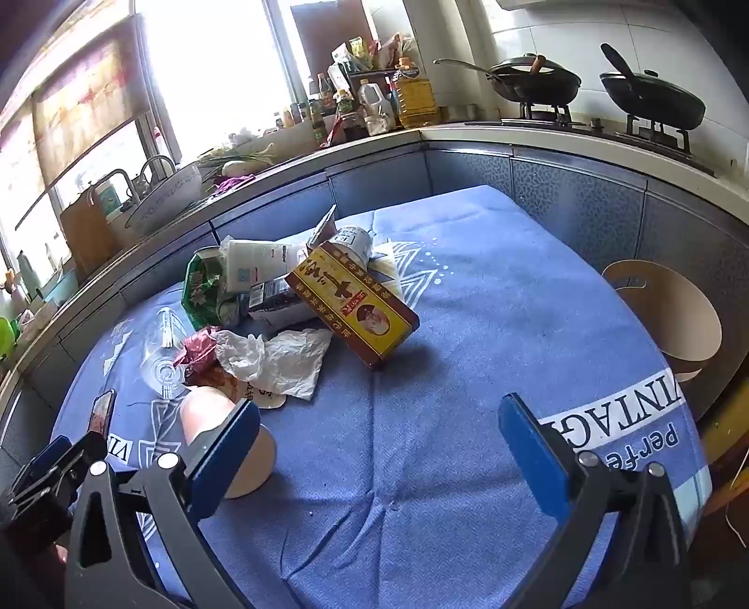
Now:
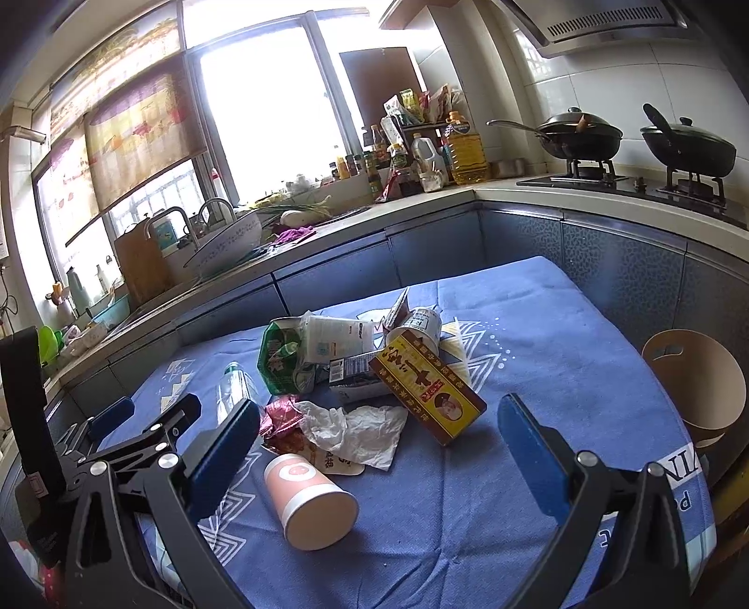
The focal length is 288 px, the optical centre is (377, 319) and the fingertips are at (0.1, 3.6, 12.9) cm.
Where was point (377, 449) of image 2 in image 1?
[298, 376]
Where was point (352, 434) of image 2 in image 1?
[271, 362]
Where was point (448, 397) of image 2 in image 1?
[372, 309]
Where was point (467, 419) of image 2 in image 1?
[396, 334]
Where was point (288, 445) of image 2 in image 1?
[209, 382]
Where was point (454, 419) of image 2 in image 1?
[380, 334]
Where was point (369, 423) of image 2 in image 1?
[289, 347]
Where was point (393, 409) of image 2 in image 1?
[316, 331]
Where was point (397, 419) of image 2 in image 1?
[319, 341]
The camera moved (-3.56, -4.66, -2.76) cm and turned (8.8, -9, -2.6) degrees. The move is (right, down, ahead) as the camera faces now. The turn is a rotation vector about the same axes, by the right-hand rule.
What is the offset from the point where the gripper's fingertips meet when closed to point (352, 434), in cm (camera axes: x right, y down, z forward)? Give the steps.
Match in image 1: (271, 362)
Lens distortion: too large to triangulate
Depth by eye ≈ 29.0 cm
Right of the camera ≈ -2.6 cm
Down from the camera ≈ 12.3 cm
From the fingertips = (right, down, depth) - fingertips = (-2.6, 12.3, 29.0) - (0.1, 3.6, 12.9) = (-2.7, 8.7, 16.1) cm
Between the fingers? no
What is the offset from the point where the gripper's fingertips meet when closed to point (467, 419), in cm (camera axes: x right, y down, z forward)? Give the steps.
Match in image 1: (396, 334)
Lens distortion: too large to triangulate
Depth by eye ≈ 25.2 cm
Right of the camera ≈ 8.6 cm
Down from the camera ≈ 9.5 cm
From the fingertips = (right, down, depth) - fingertips = (8.6, 9.5, 25.2) - (0.1, 3.6, 12.9) = (8.5, 5.9, 12.3) cm
Between the fingers? no
